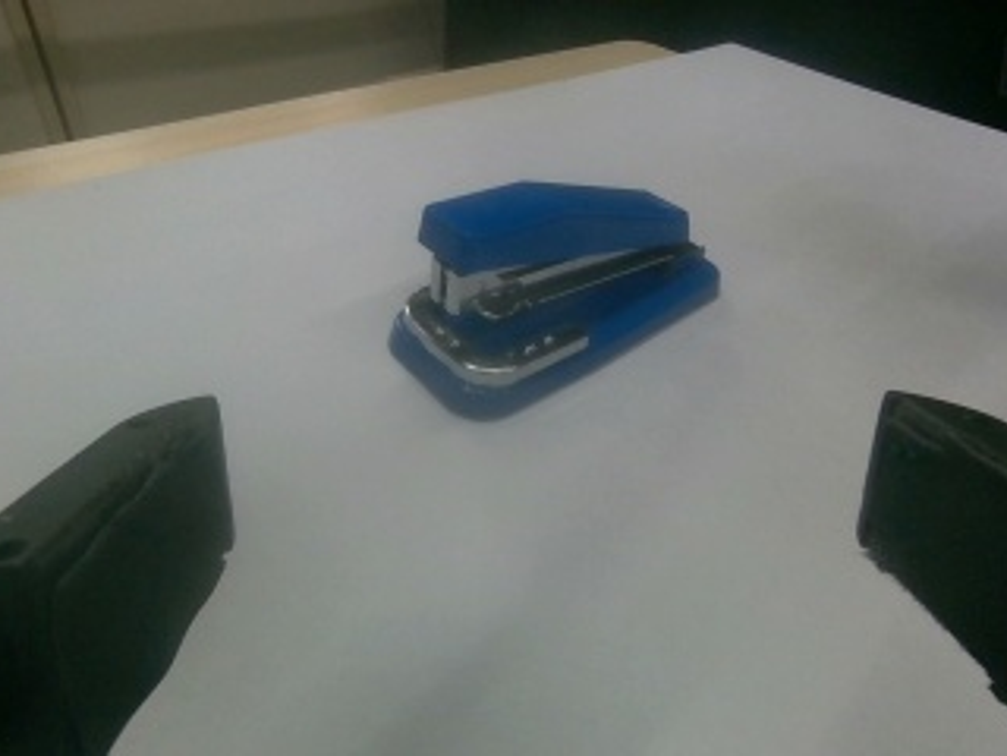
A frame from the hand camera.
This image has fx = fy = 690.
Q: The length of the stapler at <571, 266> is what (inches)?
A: 4.6 in
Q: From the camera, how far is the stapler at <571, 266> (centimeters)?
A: 23.7 cm
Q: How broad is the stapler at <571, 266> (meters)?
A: 0.068 m
